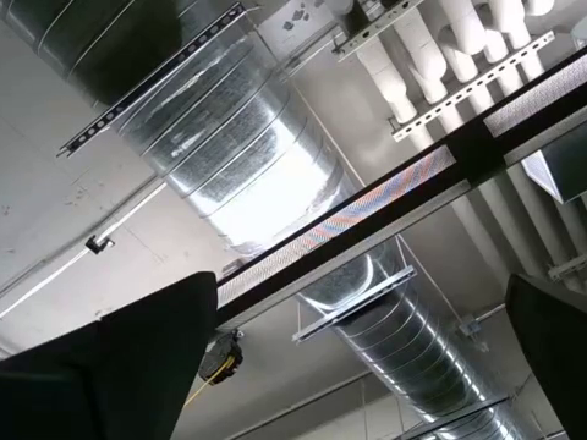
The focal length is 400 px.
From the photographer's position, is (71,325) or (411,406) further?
(71,325)

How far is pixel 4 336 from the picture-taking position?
240.1 cm

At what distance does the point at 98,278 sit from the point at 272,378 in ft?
3.747

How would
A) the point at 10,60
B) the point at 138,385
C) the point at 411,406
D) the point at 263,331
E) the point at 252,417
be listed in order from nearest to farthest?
the point at 138,385, the point at 10,60, the point at 411,406, the point at 263,331, the point at 252,417

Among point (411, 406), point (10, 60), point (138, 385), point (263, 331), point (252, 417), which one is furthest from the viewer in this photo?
point (252, 417)

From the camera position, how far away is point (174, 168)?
152.5 cm

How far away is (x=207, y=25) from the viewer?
1300 millimetres

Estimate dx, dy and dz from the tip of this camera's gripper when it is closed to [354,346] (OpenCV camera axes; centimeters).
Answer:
(26.9, 58.0, 175.5)

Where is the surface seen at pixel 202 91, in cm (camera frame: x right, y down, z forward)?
(-30.3, -43.4, 136.7)

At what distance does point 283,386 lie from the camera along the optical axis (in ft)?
8.066

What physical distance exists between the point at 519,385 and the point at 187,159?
7.278 feet

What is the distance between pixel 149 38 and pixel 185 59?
0.147m

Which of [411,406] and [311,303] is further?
[411,406]

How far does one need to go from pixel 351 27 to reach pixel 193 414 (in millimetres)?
2413

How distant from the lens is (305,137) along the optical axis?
152.7 centimetres

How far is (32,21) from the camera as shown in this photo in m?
1.319

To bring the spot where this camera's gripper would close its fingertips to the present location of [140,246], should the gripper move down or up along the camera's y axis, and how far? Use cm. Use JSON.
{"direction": "down", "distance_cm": 11.8}

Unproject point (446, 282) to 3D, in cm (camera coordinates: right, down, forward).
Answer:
(94.8, 38.9, 238.2)

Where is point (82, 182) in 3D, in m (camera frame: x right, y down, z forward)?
(-0.998, -0.177, 1.971)

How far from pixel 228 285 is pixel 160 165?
53.0 cm

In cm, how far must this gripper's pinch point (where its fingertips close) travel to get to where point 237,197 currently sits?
147.7

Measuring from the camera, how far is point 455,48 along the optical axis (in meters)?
1.441

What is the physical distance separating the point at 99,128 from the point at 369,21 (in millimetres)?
1000

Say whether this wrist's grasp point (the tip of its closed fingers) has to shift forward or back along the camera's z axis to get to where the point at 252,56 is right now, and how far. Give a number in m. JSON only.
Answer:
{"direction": "forward", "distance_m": 1.293}

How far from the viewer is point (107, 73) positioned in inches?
54.11

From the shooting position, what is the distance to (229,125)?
1.421 m

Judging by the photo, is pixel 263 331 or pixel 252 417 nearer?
pixel 263 331
